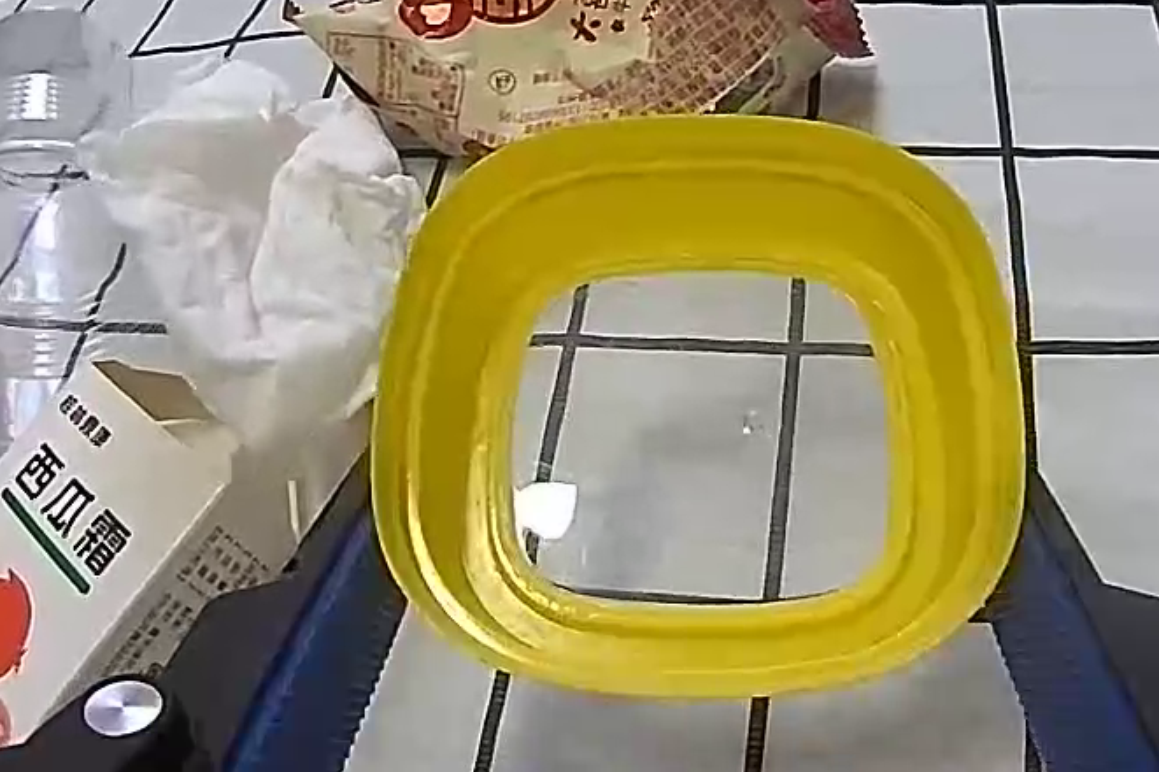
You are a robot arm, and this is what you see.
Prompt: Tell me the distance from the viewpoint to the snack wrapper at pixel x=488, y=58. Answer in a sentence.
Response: The range from the camera to the snack wrapper at pixel x=488, y=58 is 9 inches.

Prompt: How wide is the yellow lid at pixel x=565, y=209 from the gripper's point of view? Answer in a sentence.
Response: The yellow lid at pixel x=565, y=209 measures 3 inches across.

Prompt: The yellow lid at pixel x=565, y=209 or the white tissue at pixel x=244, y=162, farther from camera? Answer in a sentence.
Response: Seen from the camera, of the yellow lid at pixel x=565, y=209 and the white tissue at pixel x=244, y=162 the further one is the white tissue.

